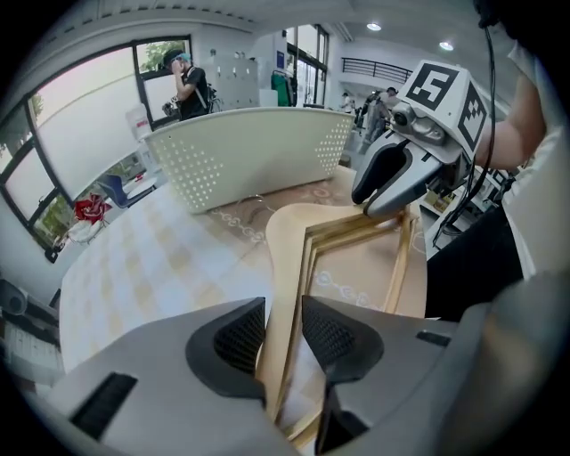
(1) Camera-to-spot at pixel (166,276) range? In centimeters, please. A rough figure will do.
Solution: 14 cm.
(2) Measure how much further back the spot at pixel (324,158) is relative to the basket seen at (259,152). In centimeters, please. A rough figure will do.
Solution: 6 cm.
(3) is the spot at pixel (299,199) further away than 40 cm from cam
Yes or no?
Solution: No.
